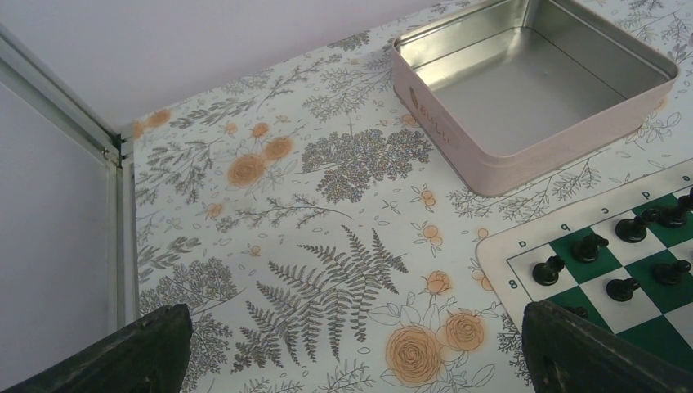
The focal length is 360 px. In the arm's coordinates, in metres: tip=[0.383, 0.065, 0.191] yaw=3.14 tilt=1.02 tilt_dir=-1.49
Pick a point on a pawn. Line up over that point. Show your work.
Pawn: pixel (631, 227)
Spot straight below the gripper: (393, 386)
Gap right in the image ≈ 0.190 m
Gap up in the image ≈ 0.102 m
Image right, in the arm's axes = (cos(yaw), sin(yaw)) = (cos(3.14), sin(3.14)) = (-1.000, 0.002)
Image up, in the arm's axes = (-sin(yaw), cos(yaw)) = (-0.002, -1.000)
Move = gap right * image right + gap up * image up = 0.190 * (-1.000, 0.002) + 0.102 * (-0.002, -1.000) = (-0.190, -0.102) m
Goal = tip + move = (0.383, 0.065) + (-0.190, -0.102) = (0.193, -0.037) m
Length of the move = sqrt((-0.190)^2 + (-0.102)^2) = 0.216 m
Lined up already (within 0.02 m)? 0.216 >= 0.02, so no
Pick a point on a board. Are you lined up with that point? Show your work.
Board: pixel (650, 319)
Spot straight below the gripper: (393, 386)
Gap right in the image ≈ 0.180 m
Gap up in the image ≈ 0.036 m
Image right, in the arm's axes = (cos(yaw), sin(yaw)) = (cos(3.14), sin(3.14)) = (-1.000, 0.002)
Image up, in the arm's axes = (-sin(yaw), cos(yaw)) = (-0.002, -1.000)
Move = gap right * image right + gap up * image up = 0.180 * (-1.000, 0.002) + 0.036 * (-0.002, -1.000) = (-0.180, -0.036) m
Goal = tip + move = (0.383, 0.065) + (-0.180, -0.036) = (0.203, 0.029) m
Length of the move = sqrt((-0.180)^2 + (-0.036)^2) = 0.184 m
Lined up (within 0.02 m)? 0.184 >= 0.02, so no
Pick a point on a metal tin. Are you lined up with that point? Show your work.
Metal tin: pixel (528, 82)
Spot straight below the gripper: (393, 386)
Gap right in the image ≈ 0.165 m
Gap up in the image ≈ 0.281 m
Image right, in the arm's axes = (cos(yaw), sin(yaw)) = (cos(3.14), sin(3.14)) = (-1.000, 0.002)
Image up, in the arm's axes = (-sin(yaw), cos(yaw)) = (-0.002, -1.000)
Move = gap right * image right + gap up * image up = 0.165 * (-1.000, 0.002) + 0.281 * (-0.002, -1.000) = (-0.166, -0.281) m
Goal = tip + move = (0.383, 0.065) + (-0.166, -0.281) = (0.217, -0.216) m
Length of the move = sqrt((-0.166)^2 + (-0.281)^2) = 0.326 m
Lined up (within 0.02 m)? 0.326 >= 0.02, so no
